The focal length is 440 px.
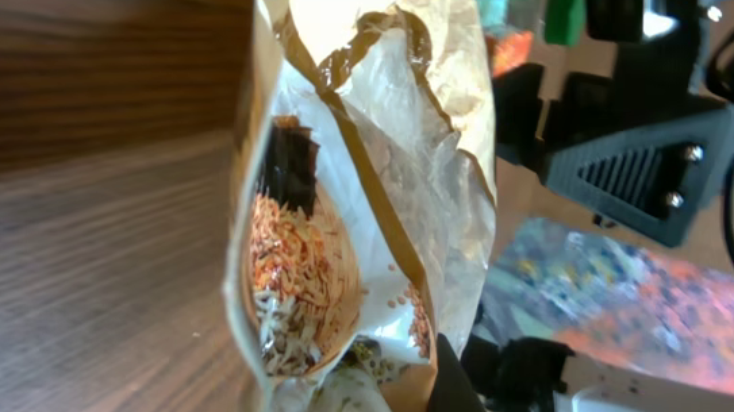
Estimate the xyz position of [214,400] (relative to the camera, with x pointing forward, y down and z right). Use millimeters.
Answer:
(233, 102, -80)

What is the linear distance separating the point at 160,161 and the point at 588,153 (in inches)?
6.58

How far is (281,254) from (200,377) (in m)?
0.167

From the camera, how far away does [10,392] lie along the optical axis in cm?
14.6

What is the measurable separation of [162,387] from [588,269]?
3.430 feet

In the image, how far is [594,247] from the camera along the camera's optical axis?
3.439 feet

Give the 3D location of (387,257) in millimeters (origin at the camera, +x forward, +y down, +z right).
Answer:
(90, 10, 4)

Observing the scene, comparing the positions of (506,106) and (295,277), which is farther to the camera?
(506,106)

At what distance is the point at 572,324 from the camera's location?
1001mm

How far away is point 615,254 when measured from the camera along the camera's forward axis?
3.404 feet

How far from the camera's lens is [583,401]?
42.3cm

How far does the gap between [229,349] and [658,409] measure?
402 mm

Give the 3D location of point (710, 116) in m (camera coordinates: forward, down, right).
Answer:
(0.167, -0.036, 0.137)

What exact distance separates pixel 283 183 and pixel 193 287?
0.132m

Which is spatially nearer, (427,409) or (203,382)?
(427,409)

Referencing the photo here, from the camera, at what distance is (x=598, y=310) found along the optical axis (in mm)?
996

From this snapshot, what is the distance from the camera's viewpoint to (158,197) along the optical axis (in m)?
0.170

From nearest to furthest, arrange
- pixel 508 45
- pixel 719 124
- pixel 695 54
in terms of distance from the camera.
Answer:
pixel 719 124 → pixel 695 54 → pixel 508 45

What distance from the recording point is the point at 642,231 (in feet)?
0.614

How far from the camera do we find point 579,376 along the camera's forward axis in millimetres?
447

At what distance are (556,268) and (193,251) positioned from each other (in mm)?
1025

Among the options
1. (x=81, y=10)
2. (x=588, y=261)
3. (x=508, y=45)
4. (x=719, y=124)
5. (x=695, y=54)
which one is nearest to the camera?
(x=81, y=10)

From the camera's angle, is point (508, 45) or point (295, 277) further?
point (508, 45)
